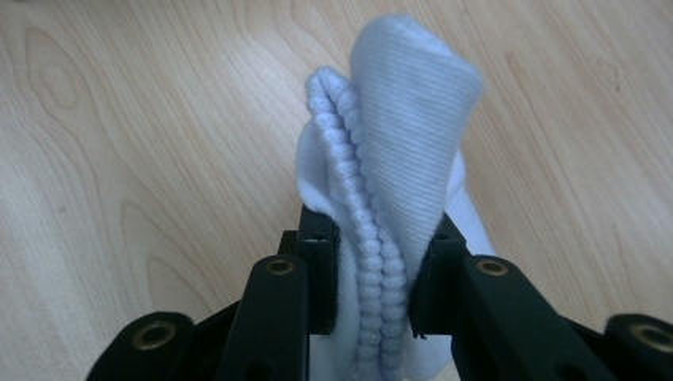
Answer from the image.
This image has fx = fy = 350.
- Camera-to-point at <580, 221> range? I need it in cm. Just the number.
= 19.4
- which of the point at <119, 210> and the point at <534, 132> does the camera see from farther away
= point at <534, 132>
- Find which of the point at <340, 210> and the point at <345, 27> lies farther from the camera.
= point at <345, 27>
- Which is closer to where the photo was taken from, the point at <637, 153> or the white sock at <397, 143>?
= white sock at <397, 143>
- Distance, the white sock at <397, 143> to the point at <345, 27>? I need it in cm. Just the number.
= 13.6
